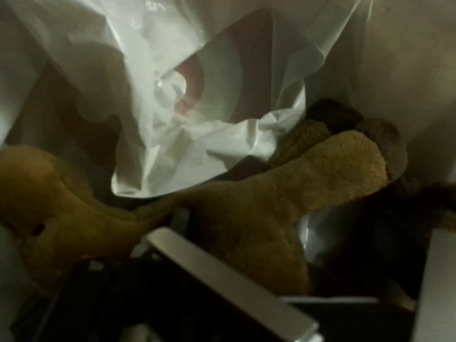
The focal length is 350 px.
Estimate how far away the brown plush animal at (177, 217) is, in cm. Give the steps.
Actual span: about 14.9 cm
Opposite edges: (17, 241), (381, 188)
Apparent span = sqrt((381 - 17)^2 + (241 - 188)^2) = 368 px
Depth = focal length * actual span / apparent span = 350 * 14.9 / 368 = 14.2 cm
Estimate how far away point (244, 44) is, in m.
0.185
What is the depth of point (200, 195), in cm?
14.5
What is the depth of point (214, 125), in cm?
17.6
